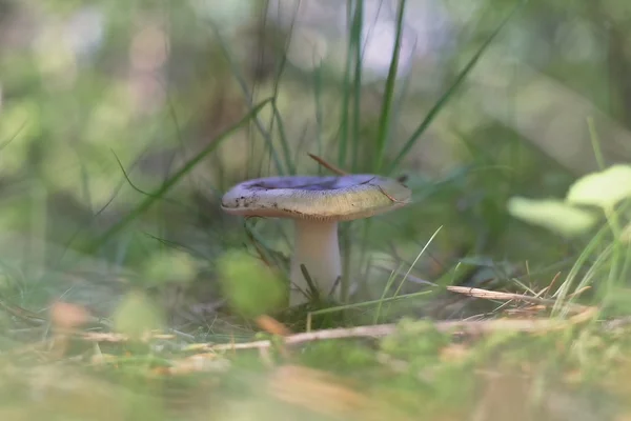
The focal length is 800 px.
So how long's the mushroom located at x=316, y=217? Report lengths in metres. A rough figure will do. 0.07 m
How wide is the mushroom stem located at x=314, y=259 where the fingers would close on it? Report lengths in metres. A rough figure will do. 0.02 m
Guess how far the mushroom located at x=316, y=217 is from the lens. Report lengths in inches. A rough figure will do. 13 in
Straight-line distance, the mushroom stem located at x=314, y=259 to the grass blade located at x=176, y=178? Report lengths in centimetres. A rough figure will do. 7 cm
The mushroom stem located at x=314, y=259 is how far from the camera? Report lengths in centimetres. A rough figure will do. 36 cm
